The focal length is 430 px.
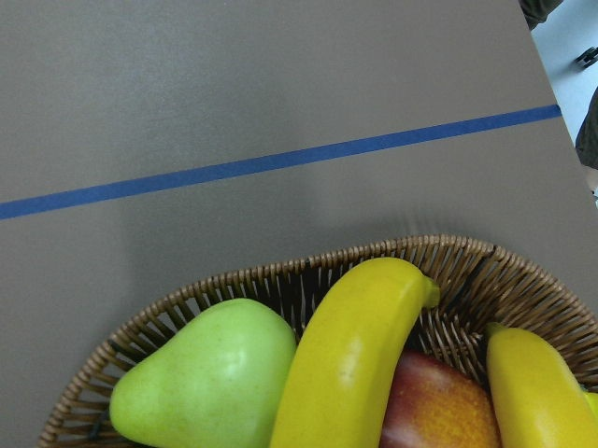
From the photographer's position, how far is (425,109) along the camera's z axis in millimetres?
300

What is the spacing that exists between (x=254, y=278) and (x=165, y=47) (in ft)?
0.554

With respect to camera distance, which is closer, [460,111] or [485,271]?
[485,271]

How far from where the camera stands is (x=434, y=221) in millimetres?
283

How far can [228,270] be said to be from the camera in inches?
10.03

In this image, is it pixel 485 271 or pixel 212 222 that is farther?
pixel 212 222

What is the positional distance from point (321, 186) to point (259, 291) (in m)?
0.086

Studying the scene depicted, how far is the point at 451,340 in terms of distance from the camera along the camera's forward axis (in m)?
0.248

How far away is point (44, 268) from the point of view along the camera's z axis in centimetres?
24.0

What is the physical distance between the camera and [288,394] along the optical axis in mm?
158

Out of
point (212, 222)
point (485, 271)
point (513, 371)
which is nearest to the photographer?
point (513, 371)

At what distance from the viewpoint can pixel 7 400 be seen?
0.222 meters

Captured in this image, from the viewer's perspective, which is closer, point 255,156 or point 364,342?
point 364,342

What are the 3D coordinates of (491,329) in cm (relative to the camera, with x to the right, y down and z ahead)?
(10.4, 5.7, 23.2)

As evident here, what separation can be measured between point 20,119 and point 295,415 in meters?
0.235

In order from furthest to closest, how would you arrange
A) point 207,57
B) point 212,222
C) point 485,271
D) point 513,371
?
point 207,57 > point 212,222 > point 485,271 > point 513,371

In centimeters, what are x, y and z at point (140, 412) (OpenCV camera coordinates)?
(-6.4, 7.7, 17.5)

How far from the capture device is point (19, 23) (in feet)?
0.887

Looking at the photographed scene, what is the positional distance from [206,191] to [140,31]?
0.118m

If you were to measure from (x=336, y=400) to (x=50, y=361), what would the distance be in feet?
0.548

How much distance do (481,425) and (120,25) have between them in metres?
0.303

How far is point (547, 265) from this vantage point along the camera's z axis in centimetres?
28.8

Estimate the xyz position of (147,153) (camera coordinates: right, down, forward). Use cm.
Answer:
(-9.3, -4.2, 26.4)
